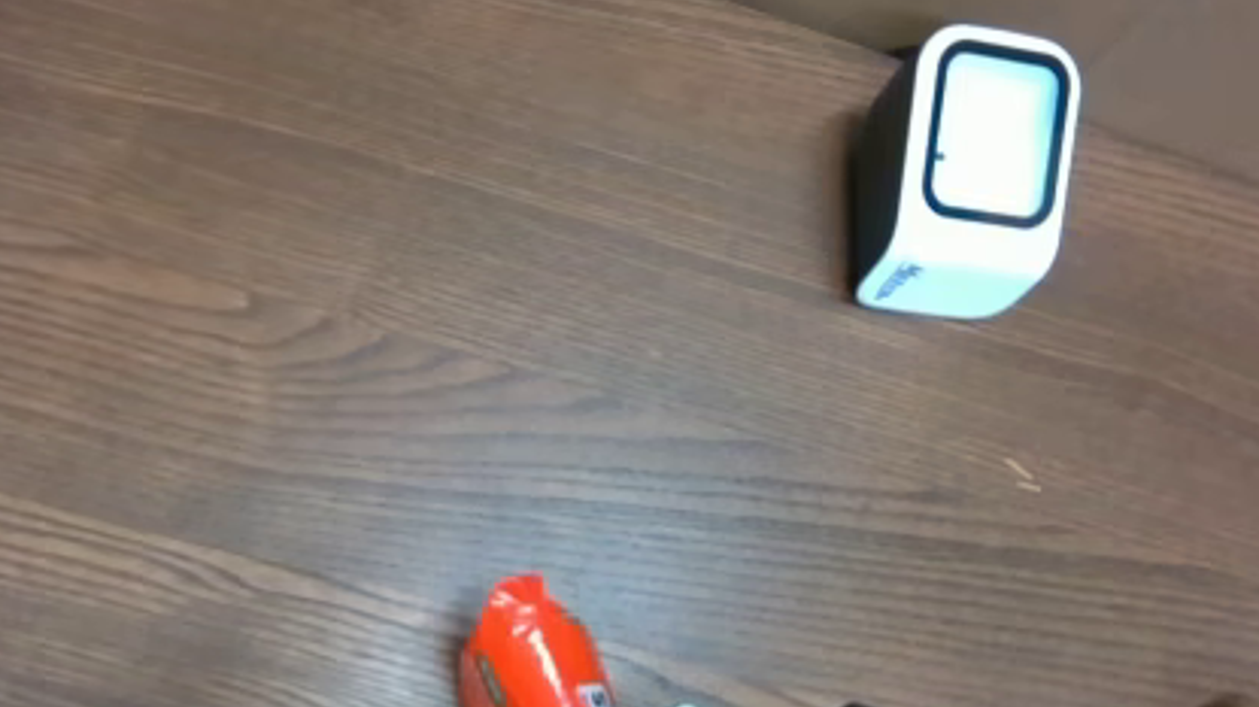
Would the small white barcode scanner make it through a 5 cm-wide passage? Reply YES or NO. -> NO
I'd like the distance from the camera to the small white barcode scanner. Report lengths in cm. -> about 47.5 cm
